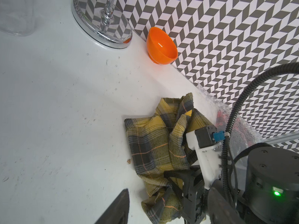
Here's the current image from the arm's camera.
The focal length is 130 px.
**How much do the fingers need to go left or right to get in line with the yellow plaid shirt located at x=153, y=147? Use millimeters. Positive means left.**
10

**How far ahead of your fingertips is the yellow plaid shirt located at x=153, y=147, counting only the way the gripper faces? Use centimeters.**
15.2

